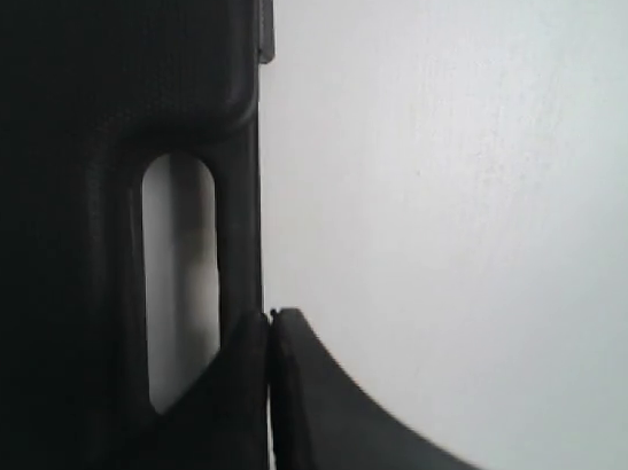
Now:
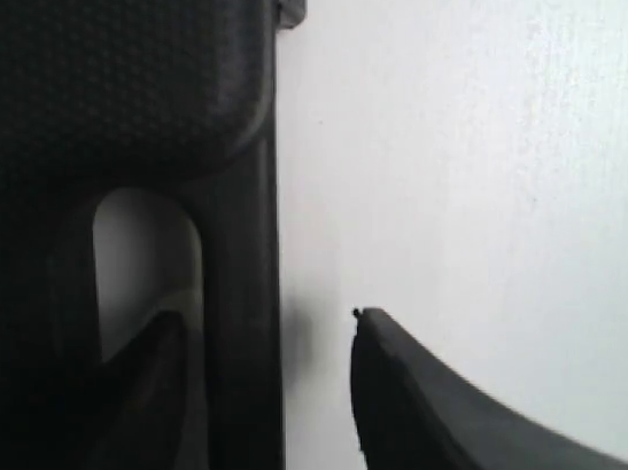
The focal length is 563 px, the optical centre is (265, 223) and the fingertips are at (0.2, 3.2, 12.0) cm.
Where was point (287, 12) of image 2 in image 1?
[264, 54]
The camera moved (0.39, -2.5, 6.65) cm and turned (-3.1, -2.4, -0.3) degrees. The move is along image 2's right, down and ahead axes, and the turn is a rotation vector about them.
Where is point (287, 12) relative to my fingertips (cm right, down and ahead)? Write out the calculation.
In image 1: (264, 54)
Lens distortion: small
With the camera's turn undone = (264, 54) rotated by (3.1, 2.4, 0.3) degrees = (289, 20)
Parallax in y = 20 − 12 = 8 px, too small to triangulate
Estimated depth ≈ 10.8 cm
Right of the camera = (x − centre x) × depth / focal length = (287 − 265) × 10.8 / 563 = 0.4 cm
Down from the camera = (y − centre y) × depth / focal length = (12 − 223) × 10.8 / 563 = -4.0 cm
Offset = (right, down, depth) − fingertips = (0.4, -4.0, 10.8) − (0.2, 3.2, 12.0) = (0.2, -7.2, -1.2) cm
Between the fingers? no
